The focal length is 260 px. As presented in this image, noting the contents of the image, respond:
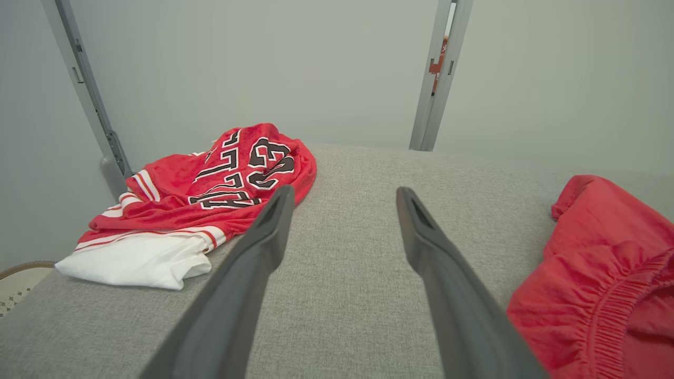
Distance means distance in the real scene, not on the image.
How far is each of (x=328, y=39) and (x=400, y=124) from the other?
0.991 feet

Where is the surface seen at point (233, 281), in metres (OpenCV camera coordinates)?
(-0.026, 0.025, 0.065)

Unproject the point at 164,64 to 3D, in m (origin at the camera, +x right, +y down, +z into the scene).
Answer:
(-0.476, -0.327, 0.699)

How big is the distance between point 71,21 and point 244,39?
18.95 inches

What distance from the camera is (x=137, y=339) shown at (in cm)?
18.0

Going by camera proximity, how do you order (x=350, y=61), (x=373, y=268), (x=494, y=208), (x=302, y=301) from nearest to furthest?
(x=302, y=301), (x=373, y=268), (x=494, y=208), (x=350, y=61)

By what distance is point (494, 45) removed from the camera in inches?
24.83

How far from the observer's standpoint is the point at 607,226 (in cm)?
21.9

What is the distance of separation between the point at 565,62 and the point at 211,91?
0.960 m

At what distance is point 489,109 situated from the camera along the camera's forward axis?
0.712 m

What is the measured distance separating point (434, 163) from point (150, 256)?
39.3cm

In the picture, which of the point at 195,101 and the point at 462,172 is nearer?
the point at 462,172

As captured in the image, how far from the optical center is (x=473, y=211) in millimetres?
310

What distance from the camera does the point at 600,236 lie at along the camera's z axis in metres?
0.214

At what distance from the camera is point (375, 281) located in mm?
225

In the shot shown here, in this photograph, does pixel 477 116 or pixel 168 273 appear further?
pixel 477 116

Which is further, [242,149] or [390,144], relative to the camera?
[390,144]

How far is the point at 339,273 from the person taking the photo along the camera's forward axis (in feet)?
0.756

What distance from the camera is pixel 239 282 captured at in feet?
0.214

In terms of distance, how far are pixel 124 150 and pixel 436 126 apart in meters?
1.014

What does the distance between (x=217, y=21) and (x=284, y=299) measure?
71.3 cm

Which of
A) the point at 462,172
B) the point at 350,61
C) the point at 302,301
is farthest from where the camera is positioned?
the point at 350,61

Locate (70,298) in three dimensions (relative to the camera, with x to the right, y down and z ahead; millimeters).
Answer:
(-224, 99, 204)
